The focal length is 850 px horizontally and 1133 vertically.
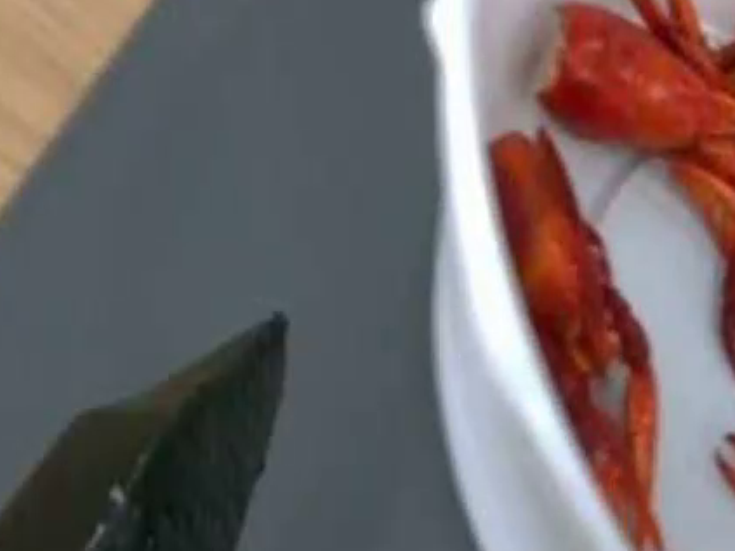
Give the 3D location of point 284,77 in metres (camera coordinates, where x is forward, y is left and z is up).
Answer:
(0.241, 0.021, 0.039)

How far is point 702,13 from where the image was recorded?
0.25 meters

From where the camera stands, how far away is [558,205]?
0.711 ft

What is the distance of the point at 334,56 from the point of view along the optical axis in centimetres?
24.6

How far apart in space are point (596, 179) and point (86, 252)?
13.5 centimetres

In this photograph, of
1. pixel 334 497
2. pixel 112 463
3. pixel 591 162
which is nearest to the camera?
pixel 112 463

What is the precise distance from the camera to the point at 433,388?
0.717 ft

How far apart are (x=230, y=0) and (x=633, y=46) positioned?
0.361 ft

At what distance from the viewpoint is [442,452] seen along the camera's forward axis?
8.39 inches

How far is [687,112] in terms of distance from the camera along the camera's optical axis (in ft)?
0.76

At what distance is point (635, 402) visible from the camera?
21.6cm

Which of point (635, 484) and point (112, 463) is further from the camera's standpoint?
point (635, 484)

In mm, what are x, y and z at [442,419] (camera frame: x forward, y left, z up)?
(216, -19, -28)

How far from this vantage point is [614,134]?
238 mm

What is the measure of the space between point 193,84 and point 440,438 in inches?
3.67

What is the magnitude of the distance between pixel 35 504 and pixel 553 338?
0.14 m

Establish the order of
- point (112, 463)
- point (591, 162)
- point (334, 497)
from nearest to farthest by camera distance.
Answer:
point (112, 463) < point (334, 497) < point (591, 162)

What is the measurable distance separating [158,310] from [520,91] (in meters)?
0.10

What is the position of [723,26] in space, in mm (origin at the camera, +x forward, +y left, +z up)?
(249, -108, 57)

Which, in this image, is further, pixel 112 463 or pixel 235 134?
pixel 235 134

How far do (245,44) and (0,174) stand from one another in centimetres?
6.4

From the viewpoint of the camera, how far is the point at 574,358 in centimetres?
21.3
